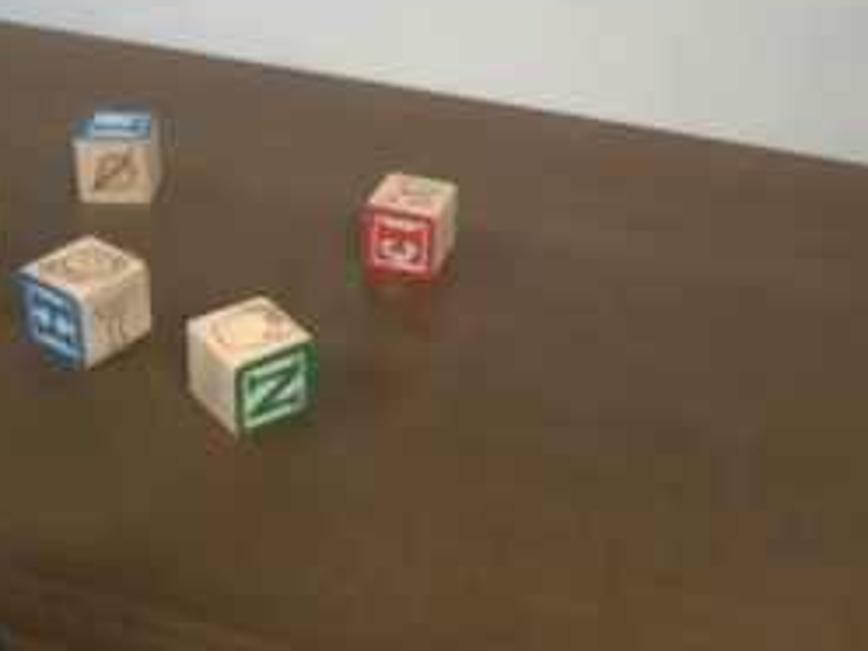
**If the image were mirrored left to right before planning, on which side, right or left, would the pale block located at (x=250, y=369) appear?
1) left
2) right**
2) right

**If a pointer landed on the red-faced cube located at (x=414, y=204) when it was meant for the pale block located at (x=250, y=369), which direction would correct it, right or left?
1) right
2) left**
2) left

